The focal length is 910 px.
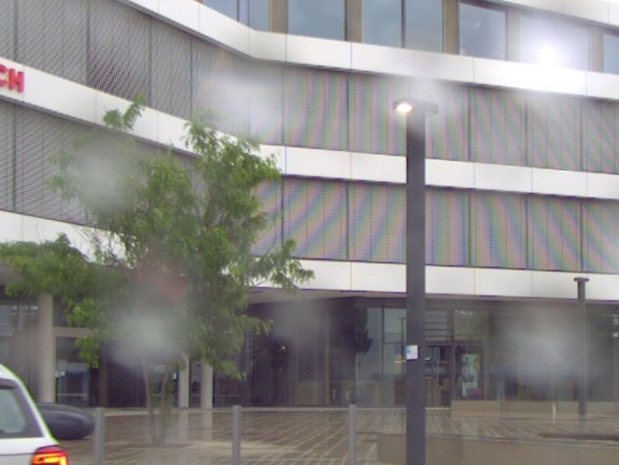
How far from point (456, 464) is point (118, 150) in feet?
24.5

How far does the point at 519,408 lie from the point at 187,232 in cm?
1989

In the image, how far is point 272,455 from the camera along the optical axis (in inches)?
519

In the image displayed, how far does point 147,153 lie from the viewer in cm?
1619

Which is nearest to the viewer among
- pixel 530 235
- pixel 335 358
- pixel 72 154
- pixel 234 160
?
pixel 234 160

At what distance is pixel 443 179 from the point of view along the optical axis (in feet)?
124

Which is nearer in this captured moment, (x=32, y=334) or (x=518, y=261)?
(x=32, y=334)

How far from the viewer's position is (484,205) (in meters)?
38.8

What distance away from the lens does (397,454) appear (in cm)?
1334

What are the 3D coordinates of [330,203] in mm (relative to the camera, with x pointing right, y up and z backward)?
(807, 1070, -36409)

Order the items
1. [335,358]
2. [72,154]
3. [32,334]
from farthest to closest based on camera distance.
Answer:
1. [335,358]
2. [32,334]
3. [72,154]

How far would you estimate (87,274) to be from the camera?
15486 millimetres

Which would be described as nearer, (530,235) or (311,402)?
(311,402)

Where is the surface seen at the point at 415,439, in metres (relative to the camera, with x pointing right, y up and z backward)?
(1.28, -2.39, -10.80)

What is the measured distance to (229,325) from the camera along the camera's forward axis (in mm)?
16410

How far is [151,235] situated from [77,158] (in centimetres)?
255

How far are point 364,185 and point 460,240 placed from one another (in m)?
4.71

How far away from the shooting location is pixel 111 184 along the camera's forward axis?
1473cm

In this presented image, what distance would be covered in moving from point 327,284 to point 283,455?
22939 millimetres

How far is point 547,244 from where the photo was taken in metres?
39.4

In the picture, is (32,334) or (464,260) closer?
(32,334)

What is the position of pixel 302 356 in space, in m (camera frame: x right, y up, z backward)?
(-0.37, -5.88, -44.42)

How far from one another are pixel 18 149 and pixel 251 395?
17.2 metres
